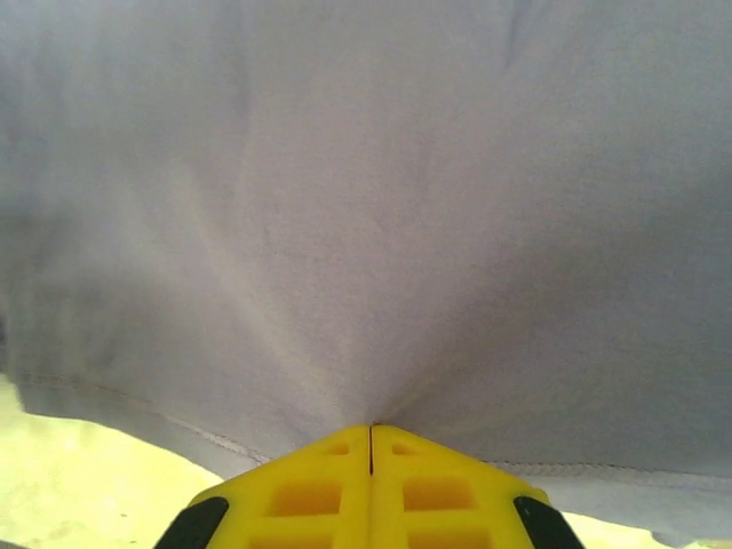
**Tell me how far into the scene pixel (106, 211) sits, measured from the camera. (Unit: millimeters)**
About 202 millimeters.

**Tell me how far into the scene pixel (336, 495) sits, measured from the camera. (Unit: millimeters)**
About 71 millimeters.

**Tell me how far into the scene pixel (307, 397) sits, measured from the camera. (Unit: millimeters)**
About 166 millimeters.

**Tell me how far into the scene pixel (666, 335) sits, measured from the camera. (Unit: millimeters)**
About 127 millimeters.

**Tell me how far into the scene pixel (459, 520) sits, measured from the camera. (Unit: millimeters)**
About 59 millimeters.

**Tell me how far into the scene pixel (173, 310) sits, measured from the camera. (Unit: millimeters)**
About 191 millimeters.

